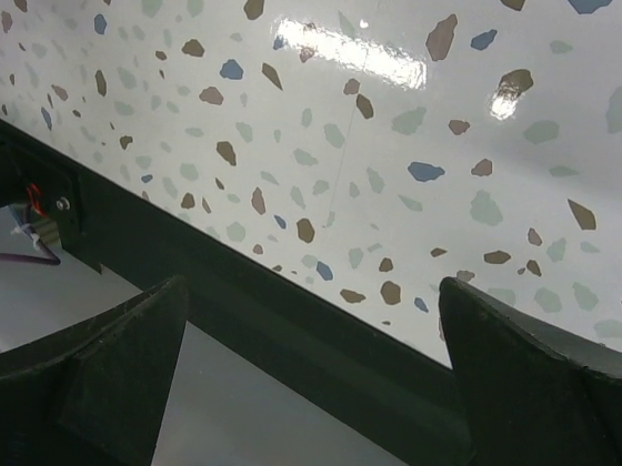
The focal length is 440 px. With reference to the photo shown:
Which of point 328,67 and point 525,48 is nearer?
point 525,48

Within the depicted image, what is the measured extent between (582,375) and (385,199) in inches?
7.50

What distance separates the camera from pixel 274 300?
34.5cm

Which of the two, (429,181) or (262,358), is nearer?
(429,181)

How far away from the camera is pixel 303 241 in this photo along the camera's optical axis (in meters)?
0.304

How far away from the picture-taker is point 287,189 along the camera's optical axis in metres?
0.291

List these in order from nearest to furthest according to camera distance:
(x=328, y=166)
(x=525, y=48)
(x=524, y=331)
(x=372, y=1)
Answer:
(x=524, y=331) → (x=525, y=48) → (x=372, y=1) → (x=328, y=166)

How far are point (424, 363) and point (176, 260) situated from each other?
22.8 centimetres

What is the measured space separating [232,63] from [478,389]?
0.759 ft

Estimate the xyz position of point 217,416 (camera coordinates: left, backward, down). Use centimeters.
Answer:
(10.4, -48.4, 20.4)

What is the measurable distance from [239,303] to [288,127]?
0.547 ft

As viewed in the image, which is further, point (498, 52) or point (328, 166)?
point (328, 166)

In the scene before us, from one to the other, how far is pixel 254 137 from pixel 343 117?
0.222ft

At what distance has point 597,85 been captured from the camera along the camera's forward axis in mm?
178

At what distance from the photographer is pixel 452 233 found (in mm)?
242

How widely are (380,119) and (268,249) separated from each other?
0.136 m

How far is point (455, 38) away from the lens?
198 mm

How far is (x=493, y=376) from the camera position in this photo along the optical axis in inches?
4.06

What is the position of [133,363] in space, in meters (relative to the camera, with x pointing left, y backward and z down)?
(0.043, -0.106, 0.032)

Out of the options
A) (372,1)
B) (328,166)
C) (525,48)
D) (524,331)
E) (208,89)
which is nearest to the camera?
(524,331)

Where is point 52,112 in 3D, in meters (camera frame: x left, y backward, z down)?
(0.234, -0.395, -0.109)

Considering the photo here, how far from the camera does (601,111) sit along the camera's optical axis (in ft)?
0.592

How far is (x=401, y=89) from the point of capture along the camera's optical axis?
22.1 cm
